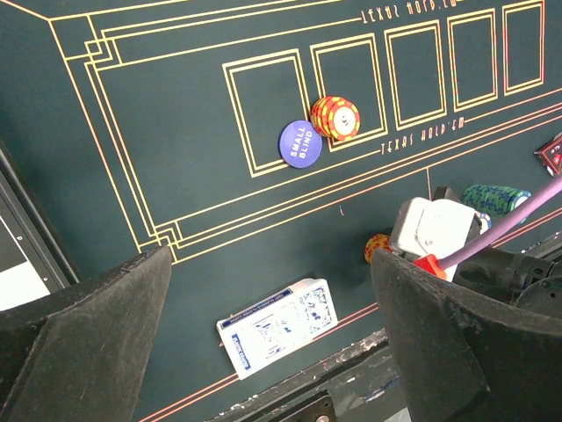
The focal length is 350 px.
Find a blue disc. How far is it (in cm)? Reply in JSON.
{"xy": [299, 142], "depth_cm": 35.1}
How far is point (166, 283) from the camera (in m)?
0.145
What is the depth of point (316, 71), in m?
0.345
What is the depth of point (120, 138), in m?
0.291
